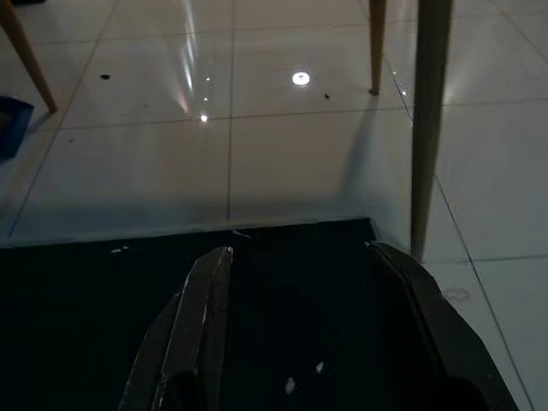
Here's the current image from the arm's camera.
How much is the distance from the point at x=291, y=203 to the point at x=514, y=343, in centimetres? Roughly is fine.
Roughly 56 centimetres in a straight line.

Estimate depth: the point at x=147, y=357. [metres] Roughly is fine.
Its depth is about 0.07 metres.

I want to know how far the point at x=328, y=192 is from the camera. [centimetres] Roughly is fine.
Maybe 104 centimetres.

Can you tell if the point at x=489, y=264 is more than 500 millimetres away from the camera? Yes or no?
yes

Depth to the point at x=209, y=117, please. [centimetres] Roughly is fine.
126 centimetres from the camera.

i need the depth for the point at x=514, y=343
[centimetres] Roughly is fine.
79 centimetres.

